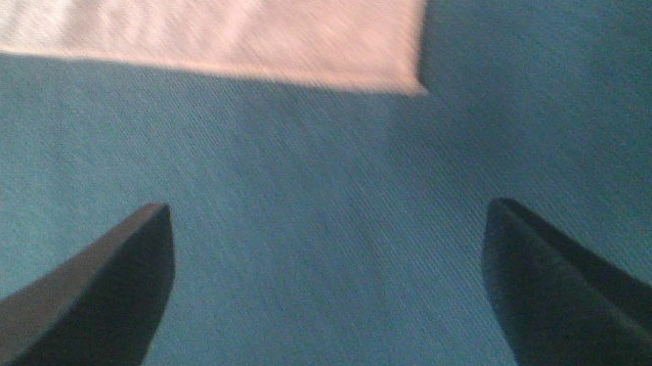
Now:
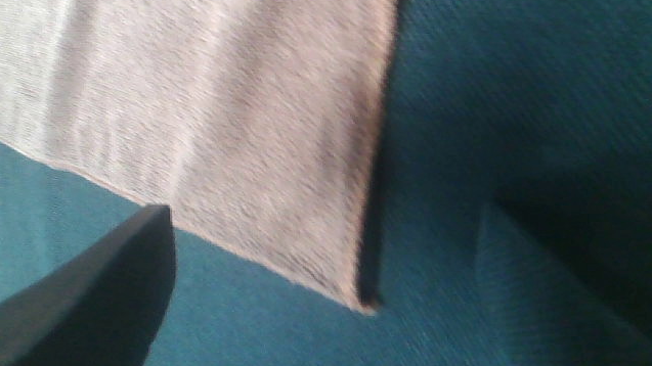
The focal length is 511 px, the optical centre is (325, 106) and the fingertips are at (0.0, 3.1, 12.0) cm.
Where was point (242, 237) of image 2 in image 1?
[306, 60]
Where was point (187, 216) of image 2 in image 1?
[248, 57]
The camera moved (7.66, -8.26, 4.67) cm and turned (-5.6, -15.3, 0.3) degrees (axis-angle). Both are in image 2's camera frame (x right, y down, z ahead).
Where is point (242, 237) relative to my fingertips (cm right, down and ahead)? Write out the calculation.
Same point in image 1: (306, 60)
Lens distortion: small
Without the rotation = (306, 60) rotated by (5.6, 15.3, -0.3) degrees = (445, 7)
Parallax in y = 7 - 237 = -230 px
Pixels from centre = 7 - 106 = -99 px
Depth = (focal length × move down - pixels from centre × move ahead) / parallax = (511 × (-8.26) - (-99) × 4.67) / (-230) = (-4220.86 - (-462.33)) / (-230) = -3758.53 / (-230) = 16.3 cm
Right of the camera = (x - centre x) × depth / focal length = (242 - 325) × 16.3 / 511 = -2.6 cm
Down from the camera = (y - centre y) × depth / focal length = (237 - 106) × 16.3 / 511 = 4.2 cm
Offset = (right, down, depth) - fingertips = (-2.6, 4.2, 16.3) - (0.0, 3.1, 12.0) = (-2.6, 1.1, 4.3) cm
Would closing now pinch that exact spot? no
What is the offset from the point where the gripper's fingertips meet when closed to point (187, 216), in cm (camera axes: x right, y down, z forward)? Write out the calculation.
Same point in image 1: (248, 57)
Lens distortion: small
Without the rotation = (248, 57) rotated by (5.6, 15.3, -0.3) degrees = (385, 6)
Parallax in y = 6 - 216 = -210 px
Pixels from centre = 6 - 106 = -100 px
Depth = (focal length × move down - pixels from centre × move ahead) / parallax = (511 × (-8.26) - (-100) × 4.67) / (-210) = (-4220.86 - (-467)) / (-210) = -3753.86 / (-210) = 17.9 cm
Right of the camera = (x - centre x) × depth / focal length = (187 - 325) × 17.9 / 511 = -4.8 cm
Down from the camera = (y - centre y) × depth / focal length = (216 - 106) × 17.9 / 511 = 3.9 cm
Offset = (right, down, depth) - fingertips = (-4.8, 3.9, 17.9) - (0.0, 3.1, 12.0) = (-4.8, 0.8, 5.9) cm
Would closing now pinch that exact spot? no
